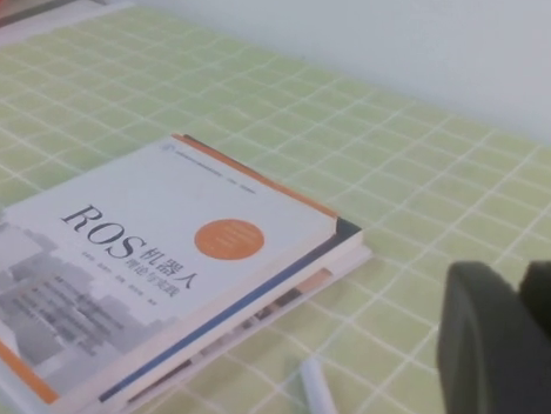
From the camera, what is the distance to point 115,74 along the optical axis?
2.703 feet

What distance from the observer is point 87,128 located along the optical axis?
712 mm

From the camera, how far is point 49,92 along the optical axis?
0.776m

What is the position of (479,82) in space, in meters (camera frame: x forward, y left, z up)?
(0.760, -0.213, 0.130)

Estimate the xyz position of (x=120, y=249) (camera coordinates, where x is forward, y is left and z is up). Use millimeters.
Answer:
(500, 110, -31)

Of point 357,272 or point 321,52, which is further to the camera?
point 321,52

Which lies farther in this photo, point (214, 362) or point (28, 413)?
point (214, 362)

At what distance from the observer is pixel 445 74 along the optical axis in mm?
780

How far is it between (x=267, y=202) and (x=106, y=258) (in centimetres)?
13.6

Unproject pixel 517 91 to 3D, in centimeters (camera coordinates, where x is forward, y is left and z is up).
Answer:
(73.8, -24.4, 11.8)

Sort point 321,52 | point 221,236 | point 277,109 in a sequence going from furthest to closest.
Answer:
point 321,52, point 277,109, point 221,236

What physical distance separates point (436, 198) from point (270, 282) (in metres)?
0.212

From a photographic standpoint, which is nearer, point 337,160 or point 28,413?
point 28,413

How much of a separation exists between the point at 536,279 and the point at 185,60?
796 mm

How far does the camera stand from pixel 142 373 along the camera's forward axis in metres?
0.433

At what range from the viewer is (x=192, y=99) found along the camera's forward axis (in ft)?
2.566

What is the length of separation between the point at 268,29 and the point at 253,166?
0.998 ft

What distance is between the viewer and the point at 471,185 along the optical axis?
66.8 cm

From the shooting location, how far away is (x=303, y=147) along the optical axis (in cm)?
70.7

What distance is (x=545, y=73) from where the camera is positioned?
712 mm

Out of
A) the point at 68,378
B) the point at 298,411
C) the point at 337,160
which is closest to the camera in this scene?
the point at 68,378

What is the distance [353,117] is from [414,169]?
0.377 ft

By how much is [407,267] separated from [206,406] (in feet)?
0.674
